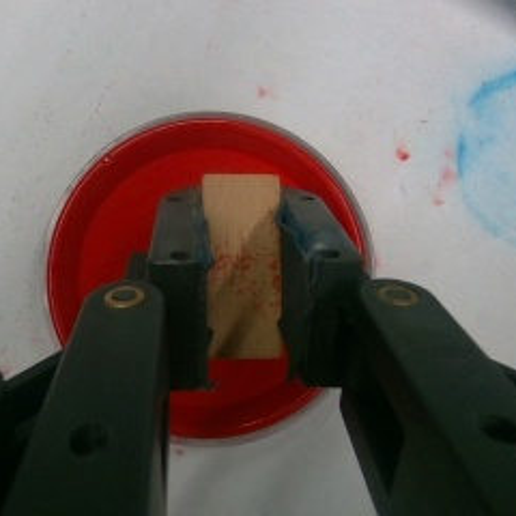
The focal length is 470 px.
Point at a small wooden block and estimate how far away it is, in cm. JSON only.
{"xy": [239, 194], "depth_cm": 10.0}
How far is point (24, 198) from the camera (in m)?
0.127
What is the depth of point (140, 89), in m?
0.127
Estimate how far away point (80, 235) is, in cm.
11.2
